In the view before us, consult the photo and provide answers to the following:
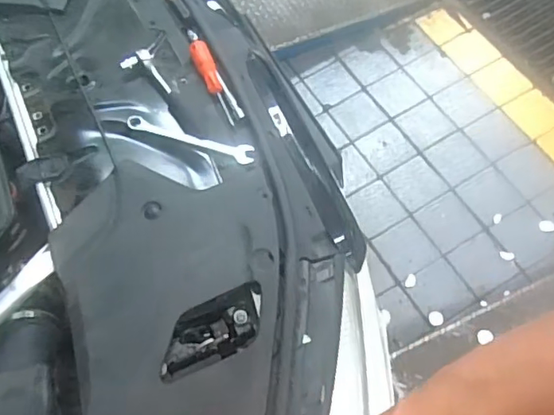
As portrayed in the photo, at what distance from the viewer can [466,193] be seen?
1.778 meters

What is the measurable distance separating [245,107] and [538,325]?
604 millimetres

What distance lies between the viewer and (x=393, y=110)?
191.4cm

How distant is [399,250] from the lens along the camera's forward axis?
1702mm

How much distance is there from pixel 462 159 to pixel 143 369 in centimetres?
139.8

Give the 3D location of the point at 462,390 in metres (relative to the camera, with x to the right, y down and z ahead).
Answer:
(0.110, 0.108, 0.348)

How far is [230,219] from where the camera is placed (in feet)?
2.602

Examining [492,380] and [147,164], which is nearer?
[492,380]

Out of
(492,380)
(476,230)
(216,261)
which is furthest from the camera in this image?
(476,230)

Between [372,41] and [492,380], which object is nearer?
[492,380]

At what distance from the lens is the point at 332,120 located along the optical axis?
1.904 m

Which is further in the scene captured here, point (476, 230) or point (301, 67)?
point (301, 67)

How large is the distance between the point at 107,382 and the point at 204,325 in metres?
0.140

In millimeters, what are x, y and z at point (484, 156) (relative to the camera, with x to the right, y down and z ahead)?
(657, -165, 1829)

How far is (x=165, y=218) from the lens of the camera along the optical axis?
0.780m

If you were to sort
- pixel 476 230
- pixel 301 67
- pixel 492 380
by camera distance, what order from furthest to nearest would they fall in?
pixel 301 67
pixel 476 230
pixel 492 380

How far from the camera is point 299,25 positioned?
1.955 meters

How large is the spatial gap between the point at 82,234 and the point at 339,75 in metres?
1.402

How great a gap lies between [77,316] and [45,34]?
50.9cm

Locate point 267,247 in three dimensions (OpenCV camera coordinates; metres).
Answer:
(-0.014, 0.055, 0.777)

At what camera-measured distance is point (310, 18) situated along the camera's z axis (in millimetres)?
1970

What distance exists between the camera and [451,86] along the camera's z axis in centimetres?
194.0

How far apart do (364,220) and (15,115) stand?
3.714 feet
